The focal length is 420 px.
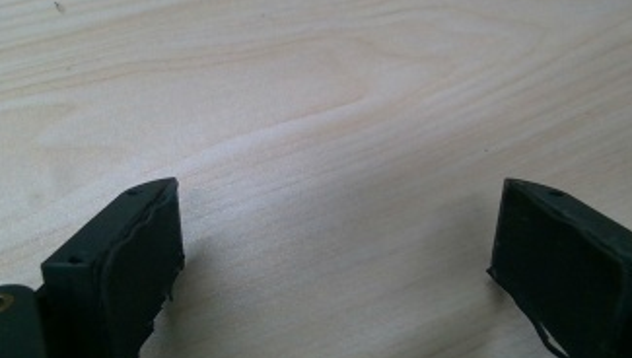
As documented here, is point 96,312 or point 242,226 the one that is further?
point 242,226

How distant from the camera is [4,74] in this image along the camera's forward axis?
0.426ft

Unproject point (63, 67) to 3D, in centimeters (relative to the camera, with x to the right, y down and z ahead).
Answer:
(-8.1, -3.6, 13.2)

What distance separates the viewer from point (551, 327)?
3.01 inches

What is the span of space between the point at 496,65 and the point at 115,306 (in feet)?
0.426

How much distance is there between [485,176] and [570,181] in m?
0.024

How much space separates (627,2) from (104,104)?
18.3 cm

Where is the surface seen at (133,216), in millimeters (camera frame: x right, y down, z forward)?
(-32, 7, 73)

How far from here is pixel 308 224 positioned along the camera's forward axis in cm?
11.1

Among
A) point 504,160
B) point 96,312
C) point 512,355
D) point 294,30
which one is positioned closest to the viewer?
point 96,312

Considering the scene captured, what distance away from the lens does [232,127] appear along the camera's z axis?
124 mm

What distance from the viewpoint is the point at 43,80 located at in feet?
0.424

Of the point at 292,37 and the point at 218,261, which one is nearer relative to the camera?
the point at 218,261

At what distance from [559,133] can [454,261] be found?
55 mm

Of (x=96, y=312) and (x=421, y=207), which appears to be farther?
(x=421, y=207)

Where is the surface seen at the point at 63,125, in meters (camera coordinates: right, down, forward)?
(-0.075, -0.016, 0.122)

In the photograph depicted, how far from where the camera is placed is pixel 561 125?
0.422 ft

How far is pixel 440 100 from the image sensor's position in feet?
0.430

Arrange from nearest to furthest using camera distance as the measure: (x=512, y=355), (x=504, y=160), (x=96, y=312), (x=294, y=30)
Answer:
(x=96, y=312) < (x=512, y=355) < (x=504, y=160) < (x=294, y=30)

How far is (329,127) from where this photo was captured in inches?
4.92

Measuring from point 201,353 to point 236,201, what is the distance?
3.8 cm

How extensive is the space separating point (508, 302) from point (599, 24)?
0.109 m

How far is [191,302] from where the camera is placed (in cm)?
10.0
